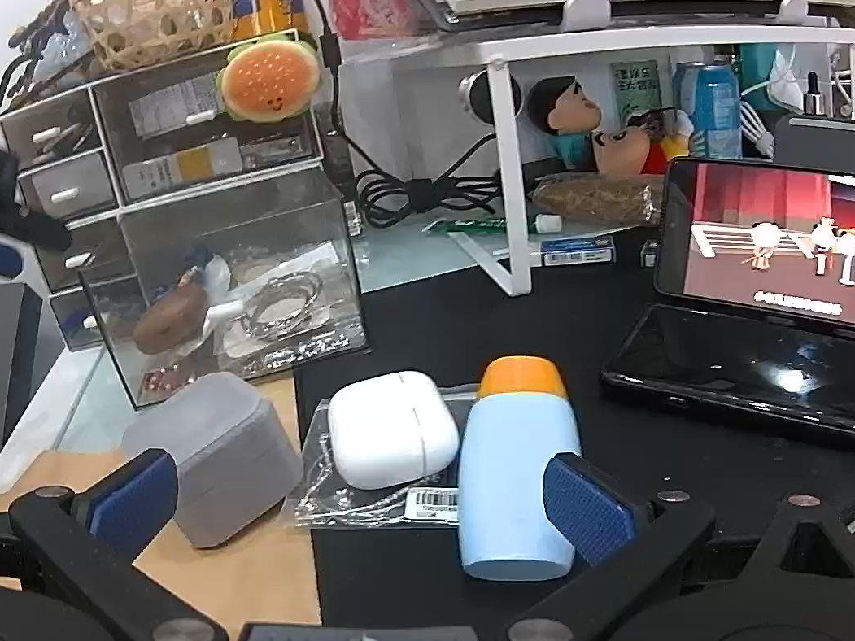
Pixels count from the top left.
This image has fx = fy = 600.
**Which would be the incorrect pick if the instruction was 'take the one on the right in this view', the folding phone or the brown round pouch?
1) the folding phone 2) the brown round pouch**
2

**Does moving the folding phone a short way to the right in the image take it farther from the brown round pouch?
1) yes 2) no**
1

